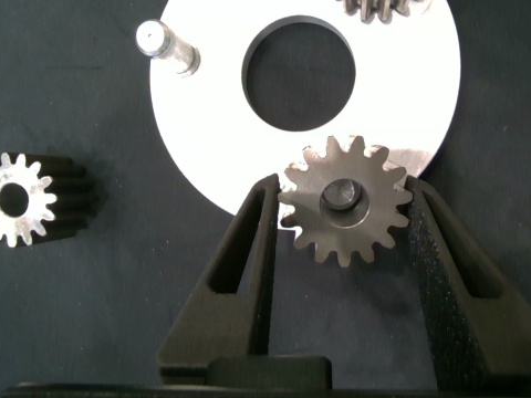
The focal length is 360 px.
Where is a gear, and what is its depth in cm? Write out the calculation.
Location: (346, 198)
Opposite edges: (332, 138), (355, 250)
Span in pixels = sqrt((355 - 332)^2 + (250 - 138)^2) = 114 px
Real span: about 3.5 cm
Distance = focal length * real span / span in pixels = 360 * 3.5 / 114 = 11.1 cm
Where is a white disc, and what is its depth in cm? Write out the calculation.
Location: (228, 149)
Opposite edges: (154, 107), (454, 107)
Span in pixels = 454 - 154 = 300 px
Real span: about 13.4 cm
Distance = focal length * real span / span in pixels = 360 * 13.4 / 300 = 16.1 cm
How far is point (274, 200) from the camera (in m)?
0.105
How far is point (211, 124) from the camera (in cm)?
16.3
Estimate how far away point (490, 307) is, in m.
0.074
